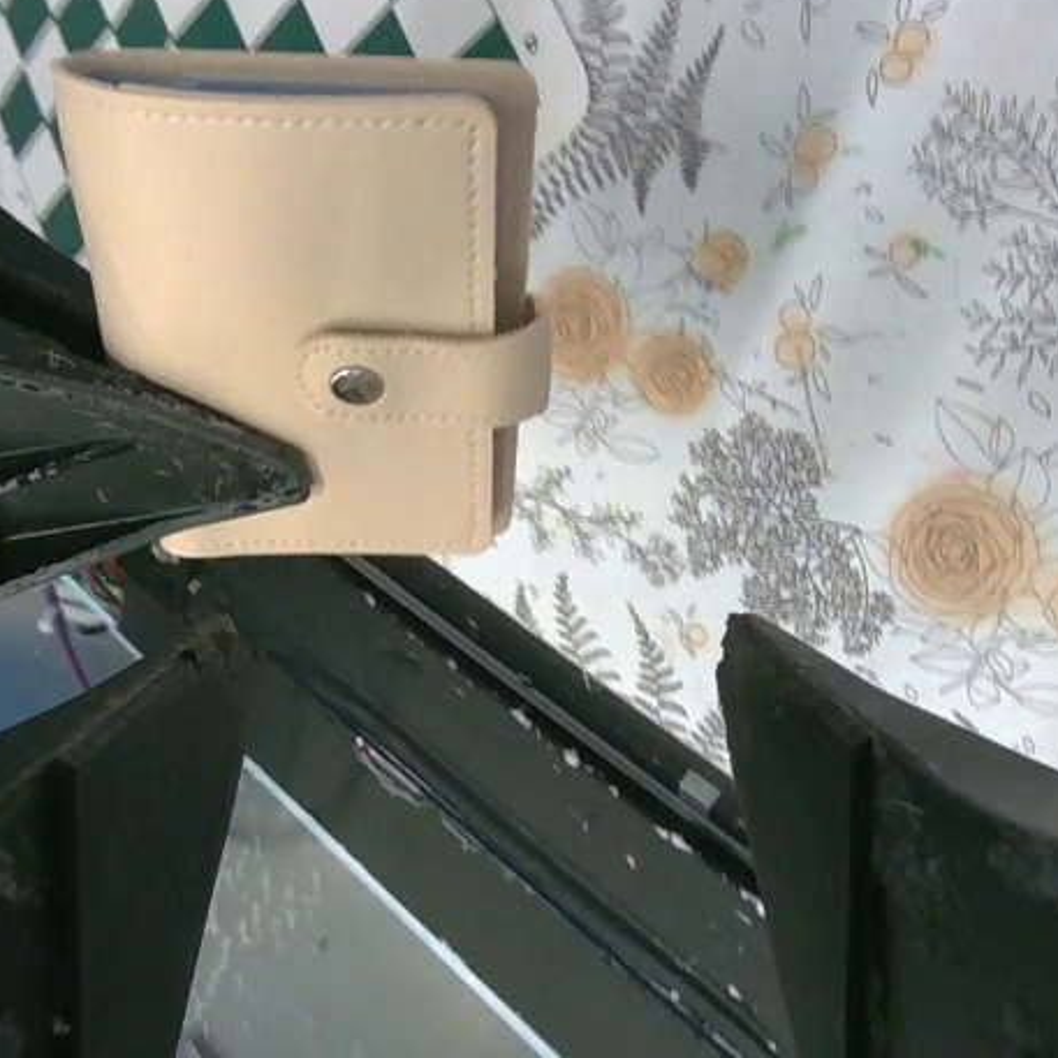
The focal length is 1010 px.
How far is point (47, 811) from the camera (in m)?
0.084
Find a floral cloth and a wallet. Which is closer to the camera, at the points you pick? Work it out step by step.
Floral cloth: at (1001, 207), depth ≈ 27.3 cm
Wallet: at (297, 184), depth ≈ 16.0 cm
Compare the depths: 16.0 < 27.3
Closer to the camera: wallet
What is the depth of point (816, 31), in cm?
29.6
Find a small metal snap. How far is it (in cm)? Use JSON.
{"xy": [353, 385], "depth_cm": 18.5}
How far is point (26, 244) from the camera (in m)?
0.194
